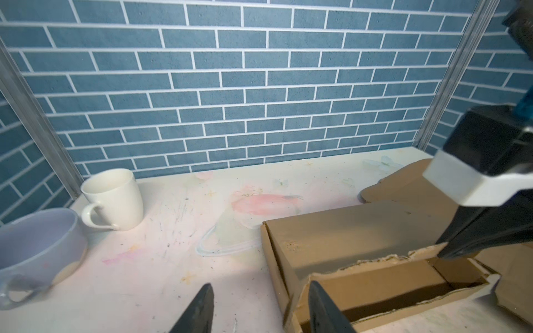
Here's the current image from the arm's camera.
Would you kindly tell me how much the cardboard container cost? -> I'm sorry, but I can't tell its price from the photo.
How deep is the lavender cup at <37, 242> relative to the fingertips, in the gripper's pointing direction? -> 18.8 centimetres
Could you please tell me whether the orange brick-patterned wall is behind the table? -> There is a brick-patterned wall behind the table, but it is blue-grey rather than orange.
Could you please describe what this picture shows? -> An open cardboard box, a cream mug and a lavender cup sit on a pale, stained table in front of a brick-patterned wall, with a black and white robot arm reaching in from the right.
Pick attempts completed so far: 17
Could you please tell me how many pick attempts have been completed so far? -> So far, 17 pick attempts have been completed.
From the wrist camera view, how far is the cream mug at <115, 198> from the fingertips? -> 35.9 centimetres
